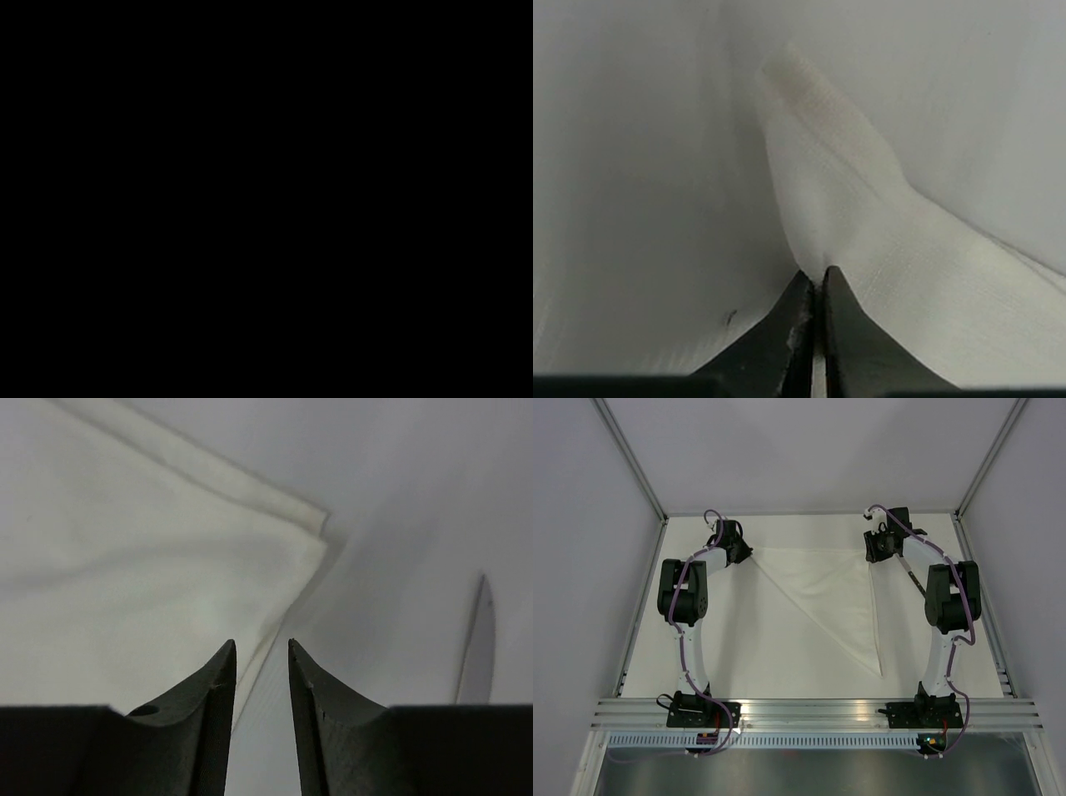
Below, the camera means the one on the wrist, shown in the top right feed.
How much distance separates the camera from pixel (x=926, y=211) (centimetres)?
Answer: 17 centimetres
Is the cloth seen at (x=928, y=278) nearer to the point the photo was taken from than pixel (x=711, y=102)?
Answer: no
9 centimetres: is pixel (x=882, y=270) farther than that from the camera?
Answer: yes
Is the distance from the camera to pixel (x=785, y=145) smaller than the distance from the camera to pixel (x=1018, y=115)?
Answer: yes
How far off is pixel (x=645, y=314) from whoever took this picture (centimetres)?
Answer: 13 centimetres
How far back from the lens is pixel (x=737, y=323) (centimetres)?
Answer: 14 centimetres
